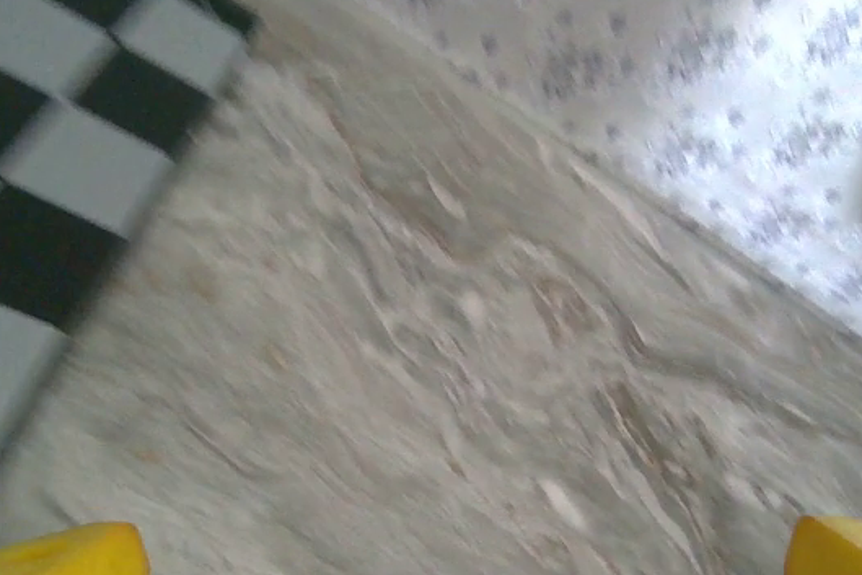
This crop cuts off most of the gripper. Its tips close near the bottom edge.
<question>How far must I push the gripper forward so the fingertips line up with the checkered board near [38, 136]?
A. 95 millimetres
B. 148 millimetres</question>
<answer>B.</answer>
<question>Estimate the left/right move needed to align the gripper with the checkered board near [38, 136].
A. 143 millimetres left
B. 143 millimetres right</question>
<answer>A.</answer>
